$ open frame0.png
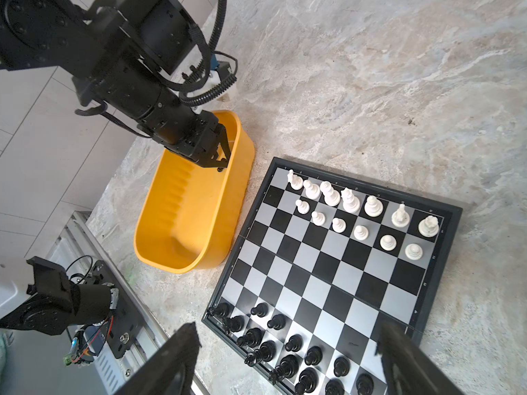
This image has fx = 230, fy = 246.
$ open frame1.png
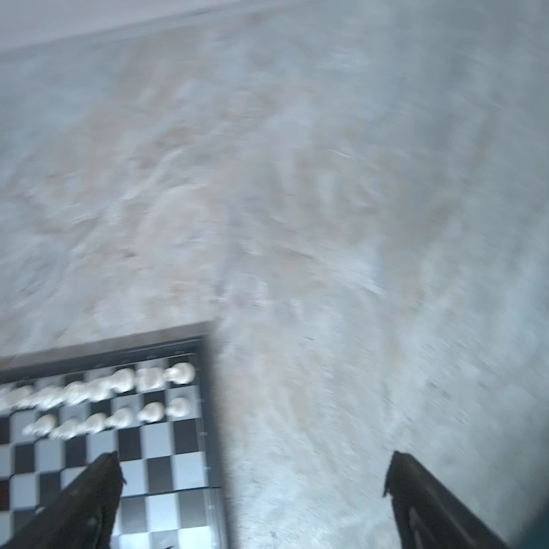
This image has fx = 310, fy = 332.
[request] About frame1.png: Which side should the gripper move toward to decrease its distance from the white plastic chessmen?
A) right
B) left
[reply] B) left
